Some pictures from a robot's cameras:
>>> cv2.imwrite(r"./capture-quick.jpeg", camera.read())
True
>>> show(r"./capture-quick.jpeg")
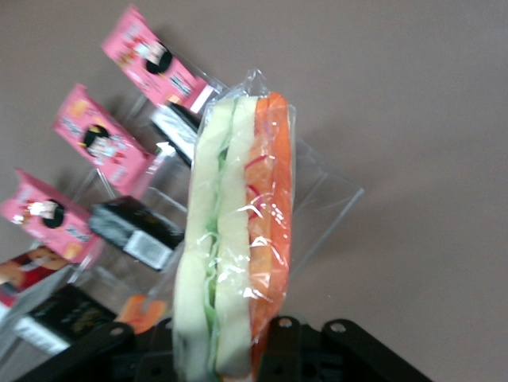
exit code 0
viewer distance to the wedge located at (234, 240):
4.2in.
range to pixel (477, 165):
14.0in.
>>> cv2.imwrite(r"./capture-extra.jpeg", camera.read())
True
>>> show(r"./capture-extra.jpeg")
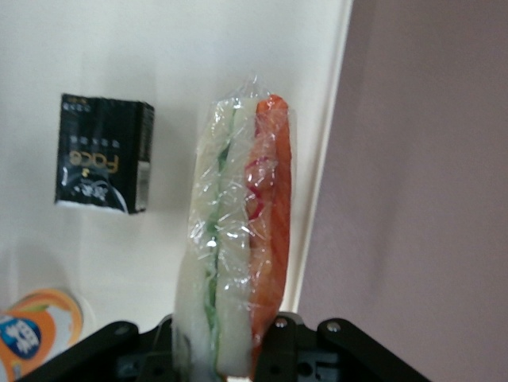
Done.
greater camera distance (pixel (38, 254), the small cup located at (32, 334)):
Pixel (38, 254).
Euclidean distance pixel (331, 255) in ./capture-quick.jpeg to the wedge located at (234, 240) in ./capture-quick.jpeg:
11.8in.
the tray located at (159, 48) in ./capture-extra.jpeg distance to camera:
8.3in.
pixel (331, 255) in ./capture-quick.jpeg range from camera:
15.0in.
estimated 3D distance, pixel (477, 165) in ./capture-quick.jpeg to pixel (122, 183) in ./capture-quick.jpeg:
15.9in.
